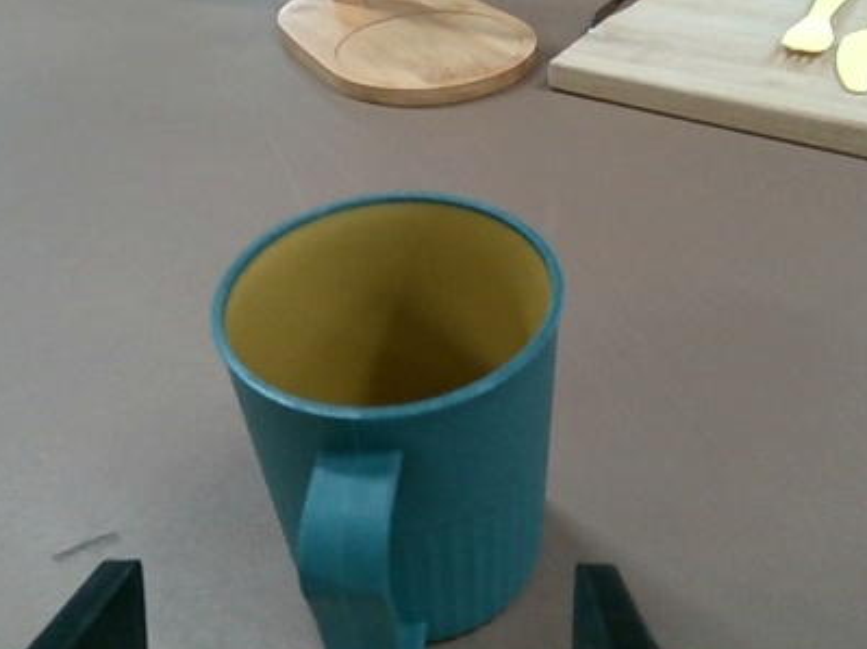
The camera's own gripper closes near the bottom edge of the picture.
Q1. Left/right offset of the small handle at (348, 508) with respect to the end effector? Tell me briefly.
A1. Close to 2 millimeters to the left.

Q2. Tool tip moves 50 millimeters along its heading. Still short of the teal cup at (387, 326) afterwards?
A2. Yes.

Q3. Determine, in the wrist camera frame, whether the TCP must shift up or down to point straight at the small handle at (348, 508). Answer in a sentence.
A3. Shift up.

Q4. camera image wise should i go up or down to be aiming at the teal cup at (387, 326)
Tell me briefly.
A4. Up, in the image.

